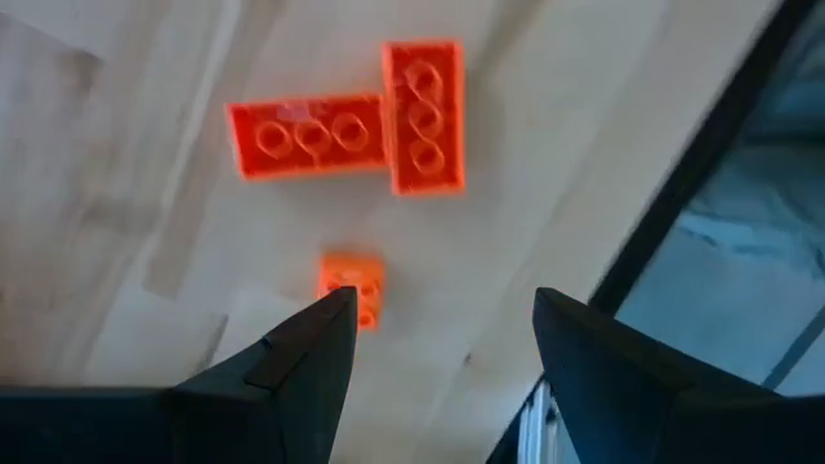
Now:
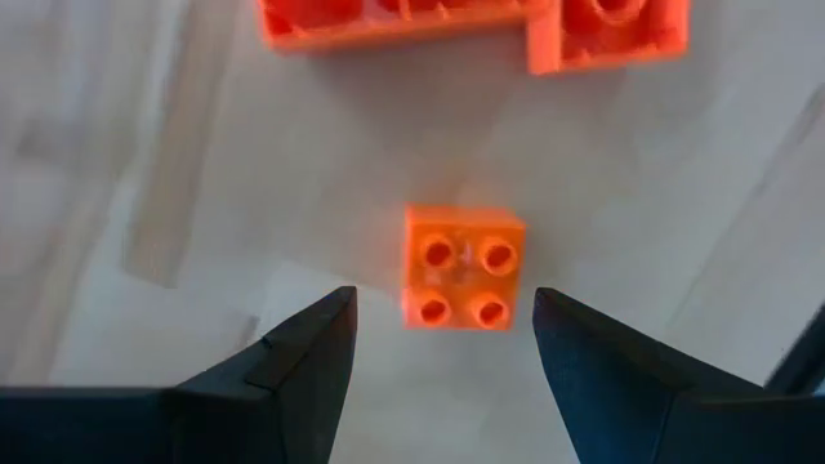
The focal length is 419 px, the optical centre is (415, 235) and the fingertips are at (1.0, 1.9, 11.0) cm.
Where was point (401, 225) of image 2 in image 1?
[317, 267]
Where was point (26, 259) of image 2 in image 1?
[83, 281]
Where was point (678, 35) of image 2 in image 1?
[460, 183]
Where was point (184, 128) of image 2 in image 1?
[189, 208]
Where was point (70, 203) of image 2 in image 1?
[114, 247]
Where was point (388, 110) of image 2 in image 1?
[313, 204]
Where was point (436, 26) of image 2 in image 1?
[336, 171]
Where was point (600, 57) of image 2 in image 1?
[420, 191]
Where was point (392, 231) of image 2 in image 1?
[311, 270]
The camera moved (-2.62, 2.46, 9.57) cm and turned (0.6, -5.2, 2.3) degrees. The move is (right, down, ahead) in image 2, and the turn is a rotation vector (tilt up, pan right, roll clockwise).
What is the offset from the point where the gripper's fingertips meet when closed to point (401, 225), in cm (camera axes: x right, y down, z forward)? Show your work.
Same point in image 1: (317, 267)
Lens distortion: small
With the camera's turn undone = (317, 267) rotated by (-0.6, 5.2, -2.3) degrees = (358, 274)
Shift in y = 274 - 225 = 49 px
Pixels from centre = 274 - 235 = 39 px
Depth = (focal length × move down - pixels from centre × move ahead) / shift = (419 × 2.46 - 39 × 9.57) / 49 = (1030.74 - 373.23) / 49 = 657.51 / 49 = 13.4 cm
Right of the camera = (x - centre x) × depth / focal length = (401 - 415) × 13.4 / 419 = -0.4 cm
Down from the camera = (y - centre y) × depth / focal length = (225 - 235) × 13.4 / 419 = -0.3 cm
Offset = (right, down, depth) - fingertips = (-0.4, -0.3, 13.4) - (1.0, 1.9, 11.0) = (-1.4, -2.2, 2.4) cm
If I closed now, would that point be between the fingertips? no
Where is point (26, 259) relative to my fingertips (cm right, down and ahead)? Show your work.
Same point in image 1: (83, 281)
Lens distortion: small
With the camera's turn undone = (83, 281) rotated by (-0.6, 5.2, -2.3) degrees = (143, 294)
Shift in x = 143 - 26 = 117 px
Pixels from centre = 143 - 415 = -272 px
Depth = (focal length × move right - pixels from centre × move ahead) / shift = (419 × (-2.62) - (-272) × 9.57) / 117 = (-1097.78 - (-2603.04)) / 117 = 1505.26 / 117 = 12.9 cm
Right of the camera ≈ -12.2 cm
Down from the camera ≈ 0.7 cm
Offset = (right, down, depth) - fingertips = (-12.2, 0.7, 12.9) - (1.0, 1.9, 11.0) = (-13.2, -1.2, 1.9) cm
If I closed now, would that point be between the fingertips? no
